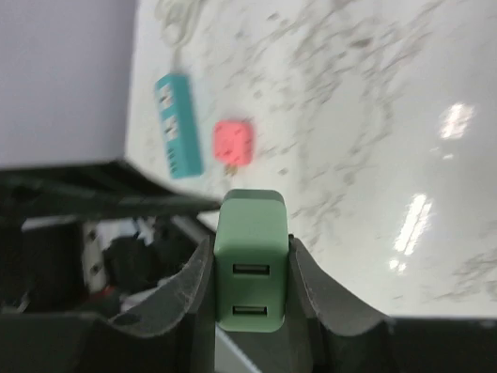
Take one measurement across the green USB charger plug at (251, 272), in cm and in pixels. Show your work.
Physical size ≈ 5.6 cm
Opposite edges: (251, 190), (251, 332)
Size in the image = 332 - 190 = 142 px
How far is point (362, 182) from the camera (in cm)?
37.6
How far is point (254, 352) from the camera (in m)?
0.532
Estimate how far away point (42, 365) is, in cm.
3.2
